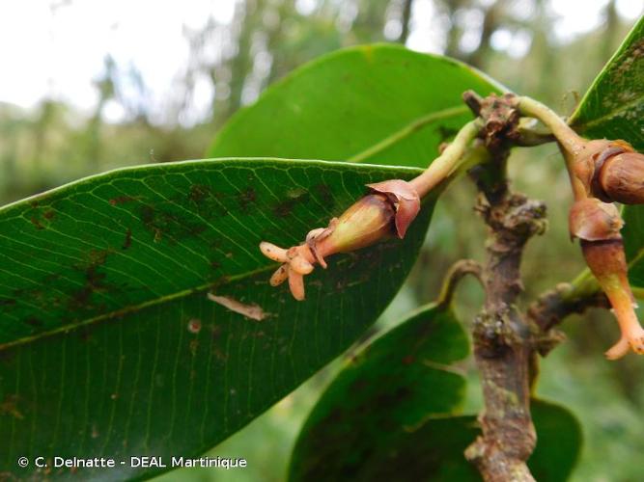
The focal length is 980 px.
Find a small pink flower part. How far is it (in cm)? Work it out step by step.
Location: (347, 233)
Edges: (271, 276), (416, 193)
Span in the image = sqrt((416 - 271)^2 + (276 - 193)^2) = 167 px
True span ≈ 2.1 cm
Distance = focal length * true span / span in the image = 980 * 2.1 / 167 = 12.3 cm
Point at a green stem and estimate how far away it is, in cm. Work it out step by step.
Location: (561, 136)
Edges: (525, 96), (585, 197)
Span in the image = sqrt((585 - 525)^2 + (197 - 96)^2) = 117 px
True span ≈ 1.6 cm
Distance = focal length * true span / span in the image = 980 * 1.6 / 117 = 13.4 cm
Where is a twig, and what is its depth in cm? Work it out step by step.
Location: (503, 325)
Edges: (503, 478), (506, 105)
Span in the image = sqrt((506 - 503)^2 + (478 - 105)^2) = 373 px
True span ≈ 6.0 cm
Distance = focal length * true span / span in the image = 980 * 6.0 / 373 = 15.8 cm
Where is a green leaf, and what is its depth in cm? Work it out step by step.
Location: (359, 108)
Edges: (214, 140), (501, 88)
Span in the image = sqrt((501 - 214)^2 + (140 - 88)^2) = 292 px
True span ≈ 5.8 cm
Distance = focal length * true span / span in the image = 980 * 5.8 / 292 = 19.5 cm
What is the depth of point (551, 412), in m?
0.19
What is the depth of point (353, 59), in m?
0.20
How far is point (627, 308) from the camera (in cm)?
12.4
